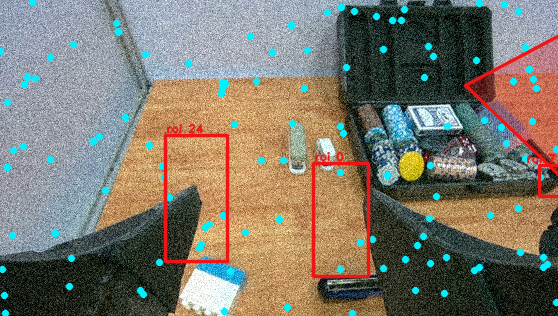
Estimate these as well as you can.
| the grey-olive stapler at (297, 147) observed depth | 50.0 centimetres |
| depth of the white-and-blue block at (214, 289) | 35.0 centimetres |
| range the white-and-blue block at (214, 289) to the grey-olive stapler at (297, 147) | 26.1 centimetres |
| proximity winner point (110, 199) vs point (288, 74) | point (110, 199) |
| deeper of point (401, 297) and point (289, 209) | point (289, 209) |
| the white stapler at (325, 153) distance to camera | 50.1 centimetres |
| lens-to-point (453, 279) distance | 7.2 centimetres |
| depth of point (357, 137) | 52.0 centimetres |
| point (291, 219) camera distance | 45.5 centimetres |
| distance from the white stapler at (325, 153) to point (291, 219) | 13.0 centimetres |
